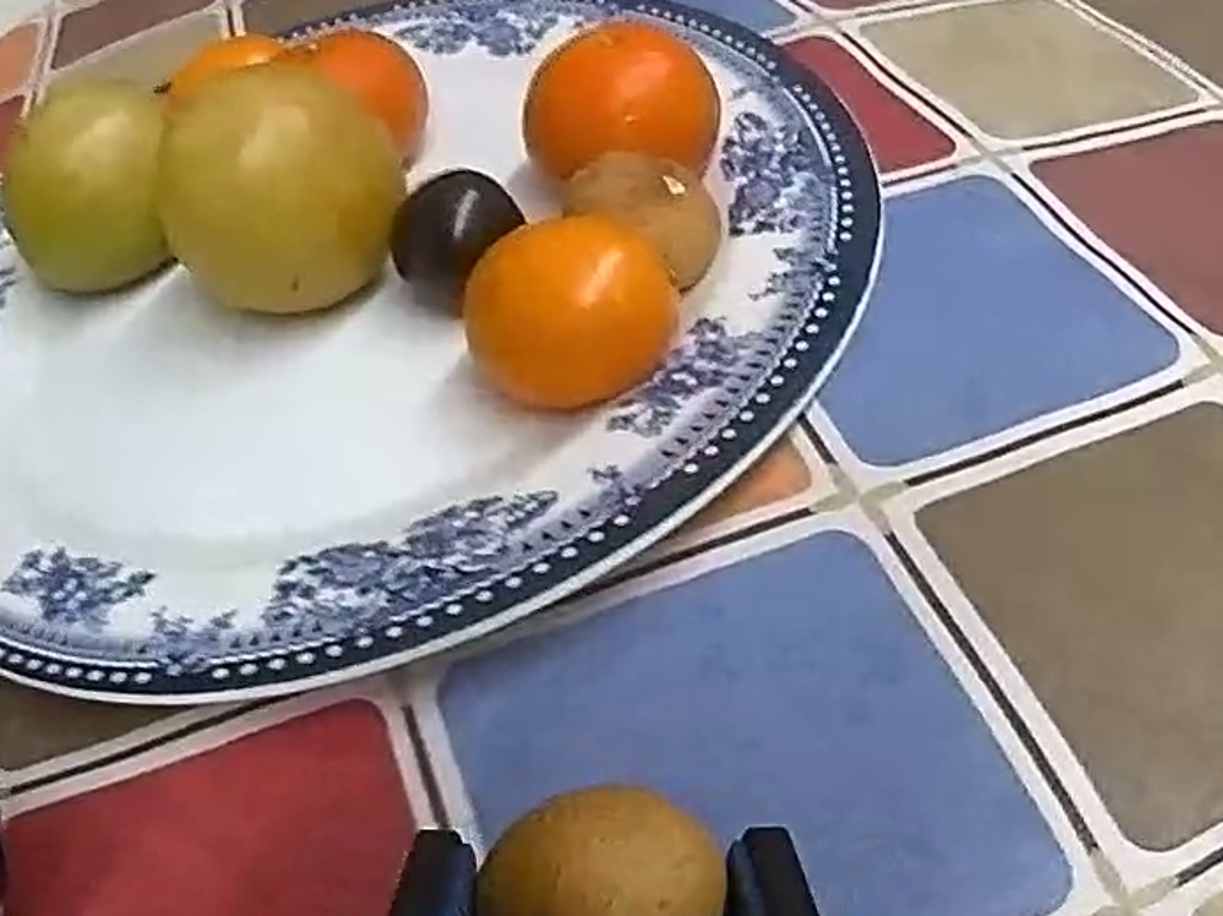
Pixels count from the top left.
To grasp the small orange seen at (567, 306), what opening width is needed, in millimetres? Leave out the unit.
34
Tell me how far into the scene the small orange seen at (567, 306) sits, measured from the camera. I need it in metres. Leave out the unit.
0.163
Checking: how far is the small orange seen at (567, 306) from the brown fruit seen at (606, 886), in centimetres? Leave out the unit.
9.2
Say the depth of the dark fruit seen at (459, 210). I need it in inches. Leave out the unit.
7.4
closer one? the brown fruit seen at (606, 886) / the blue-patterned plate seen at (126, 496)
brown fruit
